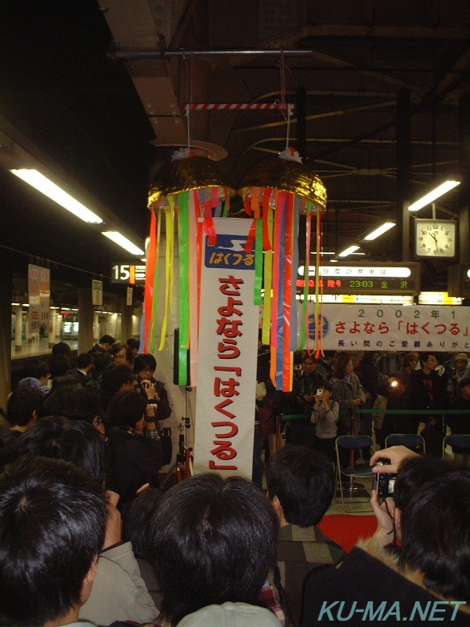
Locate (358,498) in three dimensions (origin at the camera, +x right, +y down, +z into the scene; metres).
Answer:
(1.56, 2.33, 6.19)

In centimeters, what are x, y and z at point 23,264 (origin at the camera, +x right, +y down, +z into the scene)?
(-349, -81, 808)

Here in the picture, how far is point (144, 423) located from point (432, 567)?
117 inches

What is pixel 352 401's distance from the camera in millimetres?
6934

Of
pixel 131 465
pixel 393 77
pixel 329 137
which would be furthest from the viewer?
pixel 329 137

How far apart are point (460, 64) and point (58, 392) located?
5.76 metres

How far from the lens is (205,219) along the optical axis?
3.22 metres

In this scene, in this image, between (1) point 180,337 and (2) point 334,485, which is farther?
(1) point 180,337

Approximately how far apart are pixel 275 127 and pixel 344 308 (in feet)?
14.4

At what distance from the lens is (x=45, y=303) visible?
6.19m

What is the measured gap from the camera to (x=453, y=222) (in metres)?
7.31

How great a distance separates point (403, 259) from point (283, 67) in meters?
4.61

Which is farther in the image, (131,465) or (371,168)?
(371,168)

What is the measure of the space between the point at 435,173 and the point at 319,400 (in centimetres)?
368

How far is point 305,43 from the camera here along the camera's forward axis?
20.0 feet

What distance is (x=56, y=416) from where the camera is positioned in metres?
2.53

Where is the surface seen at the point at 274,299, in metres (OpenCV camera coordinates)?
(0.27, -0.09, 3.32)

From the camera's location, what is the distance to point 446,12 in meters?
5.35

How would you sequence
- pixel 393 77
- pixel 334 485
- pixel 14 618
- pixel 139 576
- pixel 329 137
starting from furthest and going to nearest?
pixel 329 137
pixel 393 77
pixel 334 485
pixel 139 576
pixel 14 618

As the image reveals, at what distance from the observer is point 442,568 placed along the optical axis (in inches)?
52.2

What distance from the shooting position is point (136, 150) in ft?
25.2

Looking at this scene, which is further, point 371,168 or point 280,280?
point 371,168

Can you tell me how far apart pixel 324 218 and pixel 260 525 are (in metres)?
14.6
